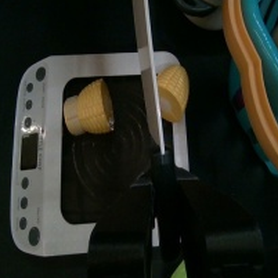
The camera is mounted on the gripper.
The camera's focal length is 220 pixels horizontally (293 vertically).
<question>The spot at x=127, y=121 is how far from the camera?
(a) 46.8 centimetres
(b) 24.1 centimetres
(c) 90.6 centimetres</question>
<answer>(b)</answer>
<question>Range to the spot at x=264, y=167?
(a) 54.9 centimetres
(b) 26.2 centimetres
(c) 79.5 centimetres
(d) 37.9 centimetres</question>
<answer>(b)</answer>
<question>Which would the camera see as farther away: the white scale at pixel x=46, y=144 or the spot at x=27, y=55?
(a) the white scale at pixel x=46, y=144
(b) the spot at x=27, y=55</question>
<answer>(b)</answer>
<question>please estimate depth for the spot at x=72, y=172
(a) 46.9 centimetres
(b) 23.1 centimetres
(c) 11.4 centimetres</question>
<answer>(b)</answer>
